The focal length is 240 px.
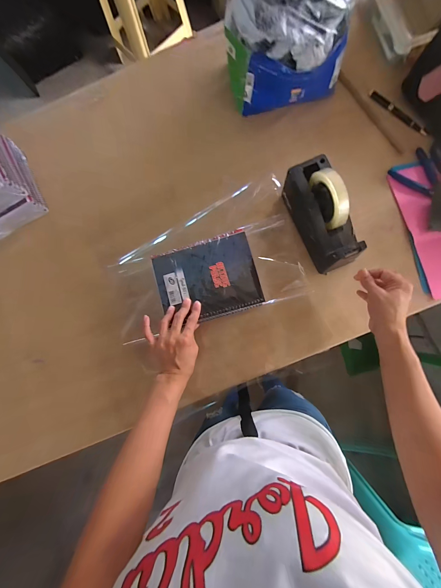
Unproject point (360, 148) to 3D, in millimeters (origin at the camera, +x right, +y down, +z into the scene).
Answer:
(312, -324, 540)

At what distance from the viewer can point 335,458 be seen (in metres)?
0.38

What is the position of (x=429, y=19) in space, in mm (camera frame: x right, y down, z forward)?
(419, -550, 487)

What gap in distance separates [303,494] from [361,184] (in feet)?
1.89

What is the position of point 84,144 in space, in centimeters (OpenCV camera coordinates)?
(-32.0, -35.2, 57.0)

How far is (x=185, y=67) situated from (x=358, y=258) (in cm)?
65.4

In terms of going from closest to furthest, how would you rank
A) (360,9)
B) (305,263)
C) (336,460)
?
(336,460)
(305,263)
(360,9)

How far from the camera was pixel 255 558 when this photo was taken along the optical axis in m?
0.16

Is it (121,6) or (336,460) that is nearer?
(336,460)

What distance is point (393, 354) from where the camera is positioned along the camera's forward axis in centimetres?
35.4

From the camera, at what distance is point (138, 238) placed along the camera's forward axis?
25.23 inches

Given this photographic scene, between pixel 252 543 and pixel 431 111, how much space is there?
79.3cm

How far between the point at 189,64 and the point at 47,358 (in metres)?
0.84

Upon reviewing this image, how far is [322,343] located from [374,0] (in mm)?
773

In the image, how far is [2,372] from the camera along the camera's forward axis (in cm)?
61.4

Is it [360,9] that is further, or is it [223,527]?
[360,9]

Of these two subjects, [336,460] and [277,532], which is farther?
[336,460]

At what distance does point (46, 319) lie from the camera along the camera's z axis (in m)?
0.61

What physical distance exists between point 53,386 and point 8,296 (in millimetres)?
243

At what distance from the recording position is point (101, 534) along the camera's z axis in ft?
0.85

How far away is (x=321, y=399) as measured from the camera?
1322 millimetres

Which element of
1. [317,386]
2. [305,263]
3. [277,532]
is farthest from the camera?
[317,386]

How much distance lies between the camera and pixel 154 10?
189.5 centimetres
